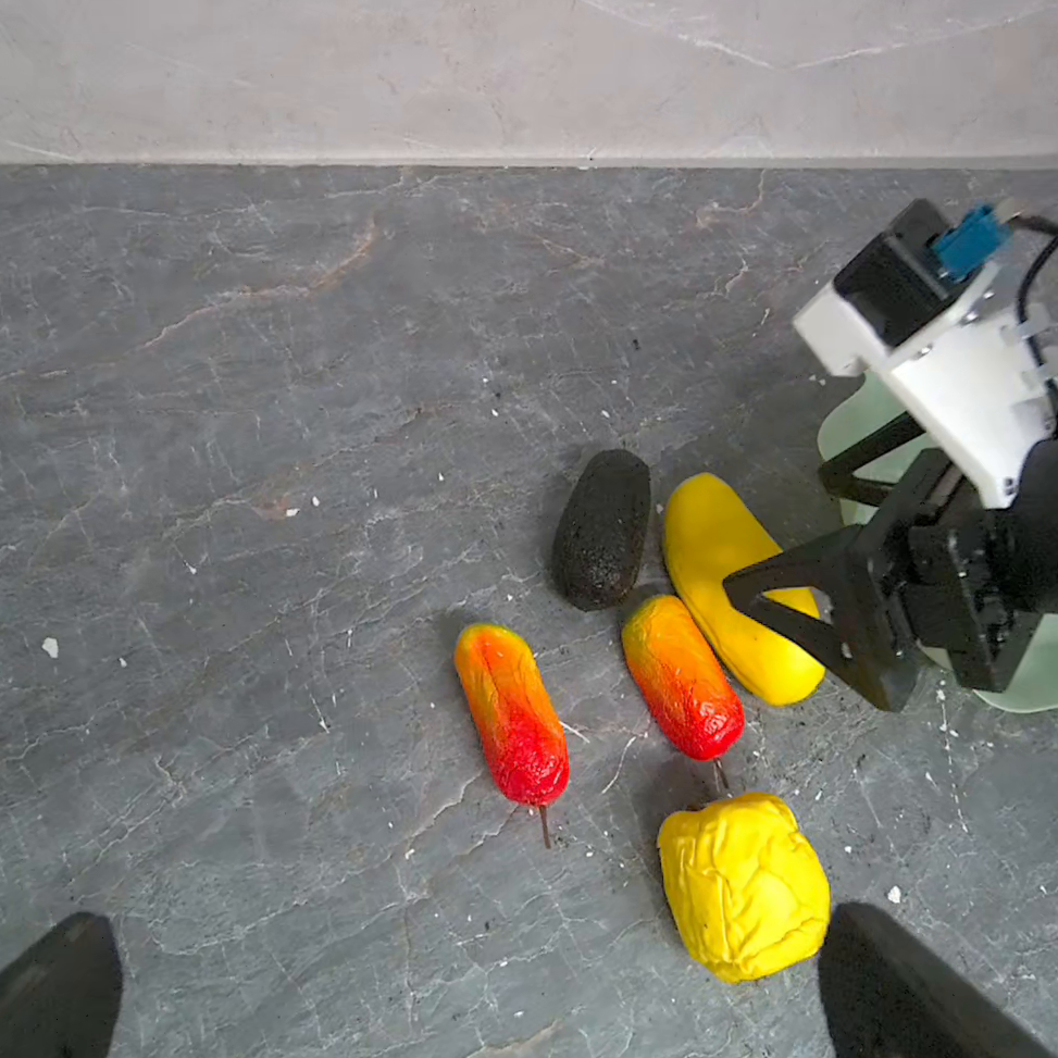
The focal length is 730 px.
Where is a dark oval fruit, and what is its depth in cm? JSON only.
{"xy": [600, 537], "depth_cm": 37.9}
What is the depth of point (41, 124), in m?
0.482
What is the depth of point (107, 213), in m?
0.483
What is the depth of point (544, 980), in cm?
31.5
